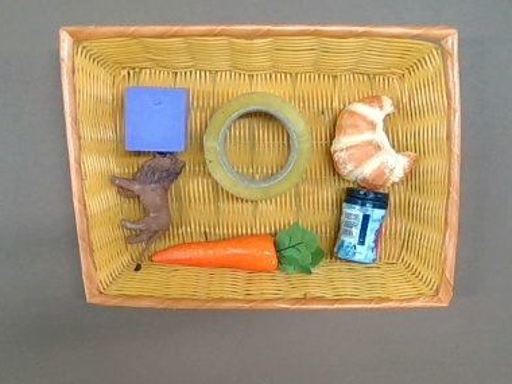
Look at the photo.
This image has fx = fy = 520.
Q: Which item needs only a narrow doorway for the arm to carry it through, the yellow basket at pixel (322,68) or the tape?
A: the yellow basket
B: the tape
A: B
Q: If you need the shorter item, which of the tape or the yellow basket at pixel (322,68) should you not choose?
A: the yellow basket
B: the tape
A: A
